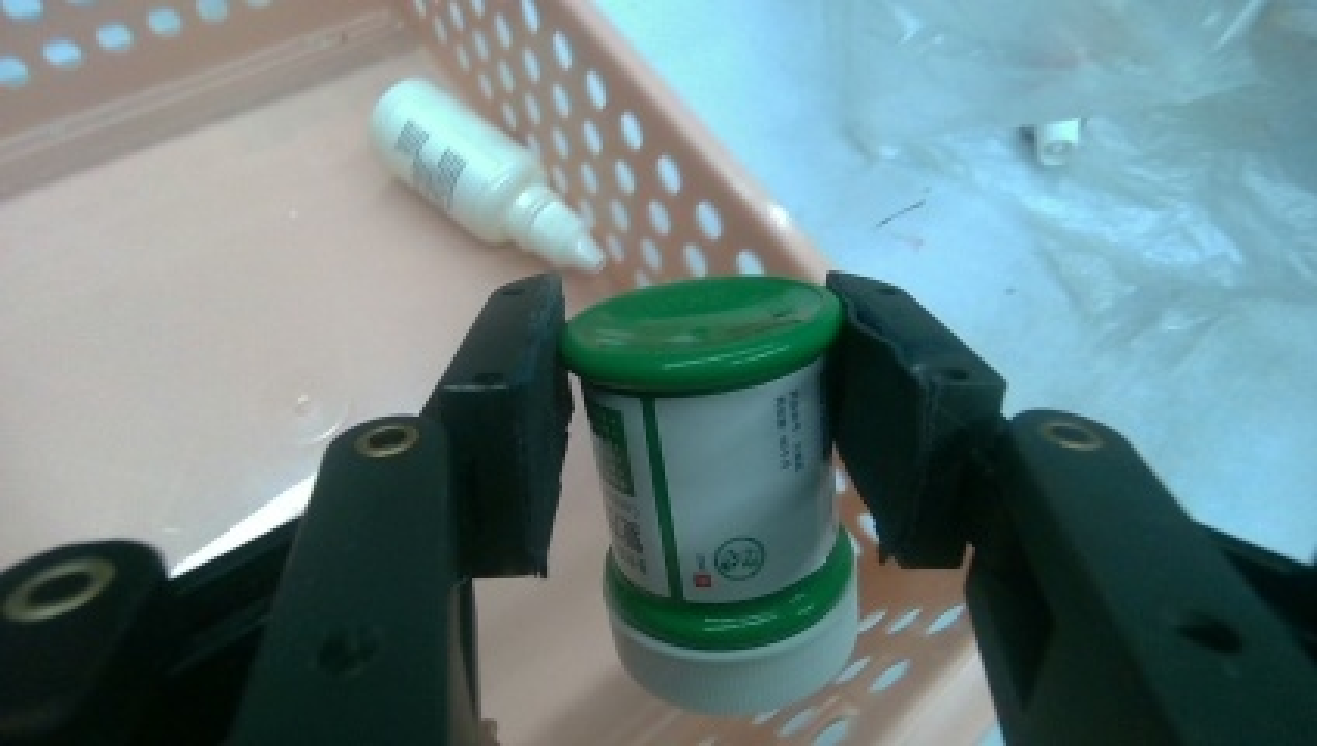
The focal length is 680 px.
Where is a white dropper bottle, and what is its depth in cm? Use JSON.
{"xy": [473, 169], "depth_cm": 19.6}
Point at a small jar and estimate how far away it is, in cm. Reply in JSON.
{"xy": [706, 480], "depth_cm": 9.1}
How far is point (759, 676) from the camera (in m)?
0.096
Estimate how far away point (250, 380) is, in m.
0.193
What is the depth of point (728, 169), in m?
0.139
